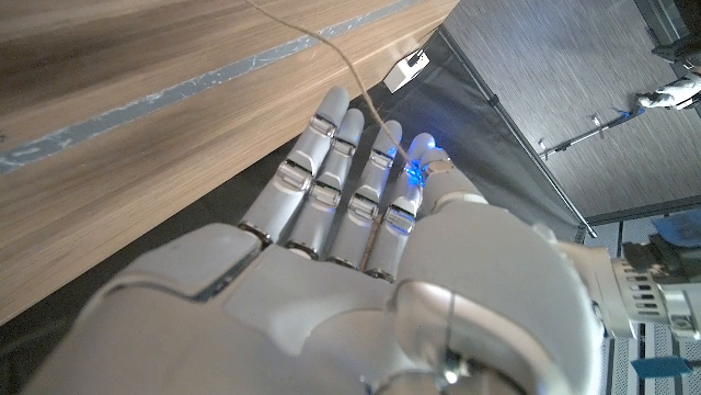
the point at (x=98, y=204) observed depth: 0.243 m
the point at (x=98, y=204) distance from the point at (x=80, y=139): 0.102 m
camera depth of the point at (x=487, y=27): 1.632 m
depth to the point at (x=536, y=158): 0.889 m
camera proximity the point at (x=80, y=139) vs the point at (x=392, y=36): the point at (x=80, y=139)
